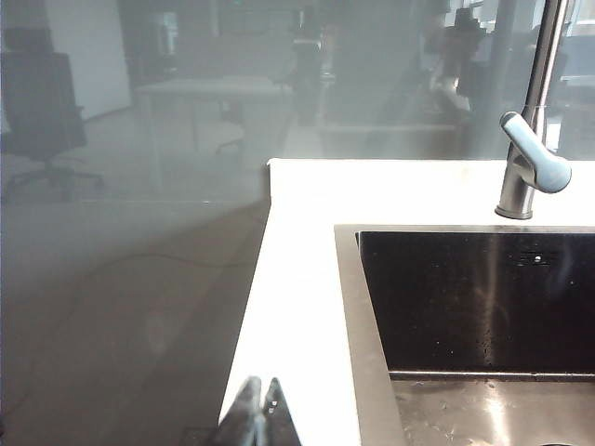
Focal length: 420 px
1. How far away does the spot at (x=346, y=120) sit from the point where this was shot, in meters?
0.606 m
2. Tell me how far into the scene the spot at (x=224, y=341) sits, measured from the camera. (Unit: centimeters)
74.9 cm
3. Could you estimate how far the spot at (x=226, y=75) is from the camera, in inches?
22.9 in
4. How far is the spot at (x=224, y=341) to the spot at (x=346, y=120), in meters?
0.435 m
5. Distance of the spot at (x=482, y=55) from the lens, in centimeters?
57.2 cm
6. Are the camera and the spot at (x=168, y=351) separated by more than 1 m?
no
